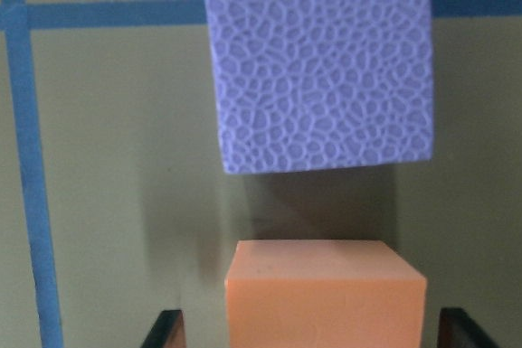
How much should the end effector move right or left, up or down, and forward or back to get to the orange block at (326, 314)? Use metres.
right: 0.003 m; up: 0.015 m; back: 0.028 m

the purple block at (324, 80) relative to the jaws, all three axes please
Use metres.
right: 0.001 m; up: 0.082 m; back: 0.030 m

